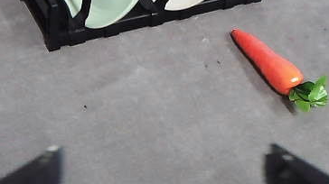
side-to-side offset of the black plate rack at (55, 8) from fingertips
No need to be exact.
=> 13cm left or so.
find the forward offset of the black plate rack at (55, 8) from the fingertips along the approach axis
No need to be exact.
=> 37cm from the fingertips.
